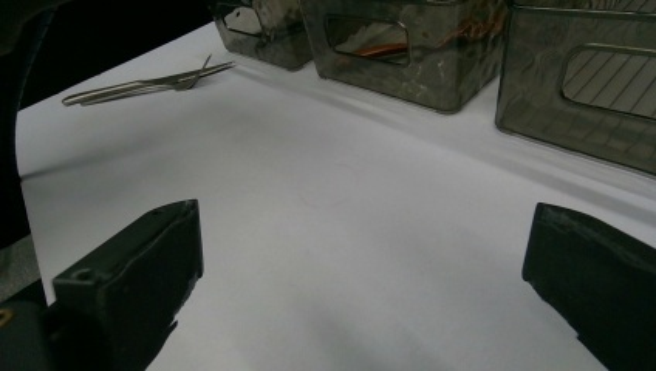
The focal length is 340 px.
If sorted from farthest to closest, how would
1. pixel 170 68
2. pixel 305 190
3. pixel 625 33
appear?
pixel 170 68
pixel 305 190
pixel 625 33

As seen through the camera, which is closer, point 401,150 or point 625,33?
point 625,33

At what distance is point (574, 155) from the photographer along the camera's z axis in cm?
18.4

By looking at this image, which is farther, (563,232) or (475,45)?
(475,45)

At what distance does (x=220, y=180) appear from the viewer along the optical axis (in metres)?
0.249

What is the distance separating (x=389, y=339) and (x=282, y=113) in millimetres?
207

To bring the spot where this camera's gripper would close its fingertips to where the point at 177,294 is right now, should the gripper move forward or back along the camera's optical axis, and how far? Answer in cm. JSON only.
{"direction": "back", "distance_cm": 3.6}

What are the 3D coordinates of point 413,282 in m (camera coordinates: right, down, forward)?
(0.040, 0.046, 0.158)

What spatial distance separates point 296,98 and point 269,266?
6.83 inches

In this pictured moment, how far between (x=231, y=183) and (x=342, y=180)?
8.3 centimetres

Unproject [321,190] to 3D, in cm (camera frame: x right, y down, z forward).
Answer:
(-0.4, 0.4, 21.5)

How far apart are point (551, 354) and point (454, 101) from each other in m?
0.162

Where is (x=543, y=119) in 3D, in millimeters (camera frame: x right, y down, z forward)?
(122, -37, 189)

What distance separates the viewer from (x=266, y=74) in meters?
0.353

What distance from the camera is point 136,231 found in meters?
0.072

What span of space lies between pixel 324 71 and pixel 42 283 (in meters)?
0.268

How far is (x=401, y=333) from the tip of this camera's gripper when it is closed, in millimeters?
69

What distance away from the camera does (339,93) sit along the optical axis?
29.3 cm

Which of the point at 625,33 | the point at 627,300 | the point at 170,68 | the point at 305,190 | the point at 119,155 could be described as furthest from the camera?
the point at 170,68

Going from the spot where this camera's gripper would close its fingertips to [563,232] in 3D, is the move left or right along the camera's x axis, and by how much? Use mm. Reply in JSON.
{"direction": "right", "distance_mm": 43}

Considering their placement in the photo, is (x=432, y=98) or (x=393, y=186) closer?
(x=393, y=186)

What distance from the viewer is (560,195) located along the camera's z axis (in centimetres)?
16.9

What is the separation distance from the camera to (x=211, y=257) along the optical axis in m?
0.199

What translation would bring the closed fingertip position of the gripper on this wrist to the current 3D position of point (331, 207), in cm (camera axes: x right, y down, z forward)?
(-0.6, 0.7, 9.1)

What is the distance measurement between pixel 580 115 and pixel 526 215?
0.060 m

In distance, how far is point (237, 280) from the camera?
18.3 centimetres

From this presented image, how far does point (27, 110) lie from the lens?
0.476 meters
